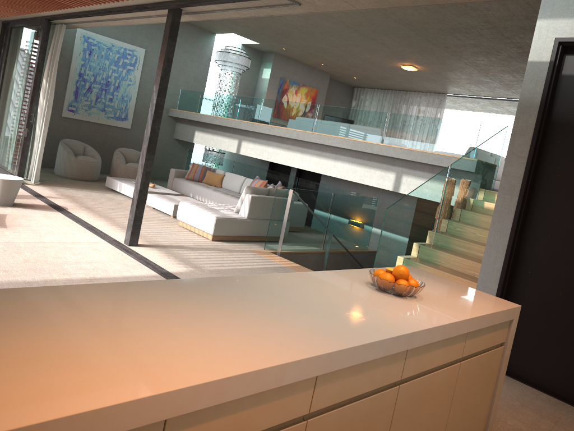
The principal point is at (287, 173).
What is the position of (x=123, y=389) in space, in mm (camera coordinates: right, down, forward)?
(-407, 535, 1228)

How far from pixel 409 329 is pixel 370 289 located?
0.55 metres

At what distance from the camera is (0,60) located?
33.8ft

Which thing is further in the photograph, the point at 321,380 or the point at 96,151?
the point at 96,151

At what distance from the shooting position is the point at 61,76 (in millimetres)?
11274

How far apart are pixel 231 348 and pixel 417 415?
1259mm

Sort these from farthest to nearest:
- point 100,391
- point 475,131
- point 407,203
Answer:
point 475,131 → point 407,203 → point 100,391

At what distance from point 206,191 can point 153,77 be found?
4.23m

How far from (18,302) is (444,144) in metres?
7.24

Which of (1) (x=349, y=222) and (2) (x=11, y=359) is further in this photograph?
(1) (x=349, y=222)

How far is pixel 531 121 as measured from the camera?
4393 mm

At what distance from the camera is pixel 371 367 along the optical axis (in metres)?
1.98

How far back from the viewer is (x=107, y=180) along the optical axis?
10.2 m

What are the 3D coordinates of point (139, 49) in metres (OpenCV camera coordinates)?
(-3.69, -3.13, 12.43)

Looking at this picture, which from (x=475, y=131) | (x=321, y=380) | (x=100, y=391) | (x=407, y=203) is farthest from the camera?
(x=475, y=131)

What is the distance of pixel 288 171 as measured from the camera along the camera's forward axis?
42.4 ft

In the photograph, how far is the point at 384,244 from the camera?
5797mm

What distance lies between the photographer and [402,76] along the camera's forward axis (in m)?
14.6

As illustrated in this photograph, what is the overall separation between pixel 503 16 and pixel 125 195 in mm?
7539

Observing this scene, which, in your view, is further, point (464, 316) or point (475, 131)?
point (475, 131)

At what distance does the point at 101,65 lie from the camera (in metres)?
11.8

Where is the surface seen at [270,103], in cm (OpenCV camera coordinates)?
(-36, -154, 1089)

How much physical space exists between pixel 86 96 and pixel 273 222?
671cm
